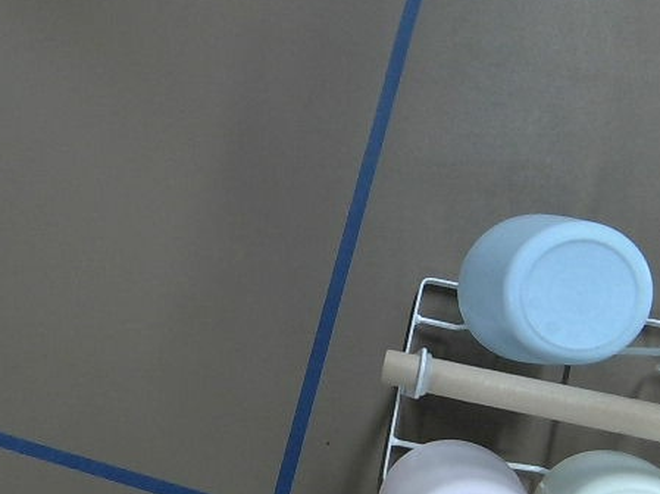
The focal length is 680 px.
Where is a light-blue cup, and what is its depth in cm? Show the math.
Position in the image: (554, 287)
Edges: (459, 289), (651, 289)
Size in the image = 651 - 459 = 192 px
True size ~ 8.0 cm
Depth = focal length * true size / size in the image = 680 * 8.0 / 192 = 28.3 cm
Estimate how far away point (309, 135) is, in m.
0.46
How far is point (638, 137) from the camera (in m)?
0.42
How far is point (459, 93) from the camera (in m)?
0.45
